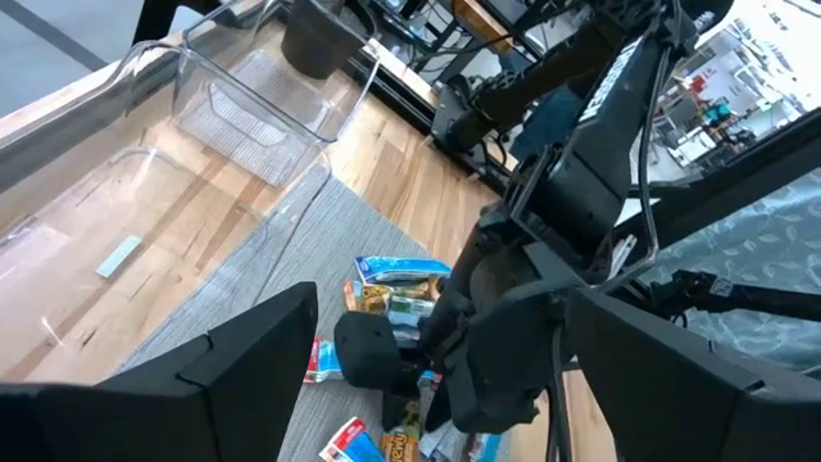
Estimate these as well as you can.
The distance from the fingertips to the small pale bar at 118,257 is 31.8 cm.
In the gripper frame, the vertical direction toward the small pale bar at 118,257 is down.
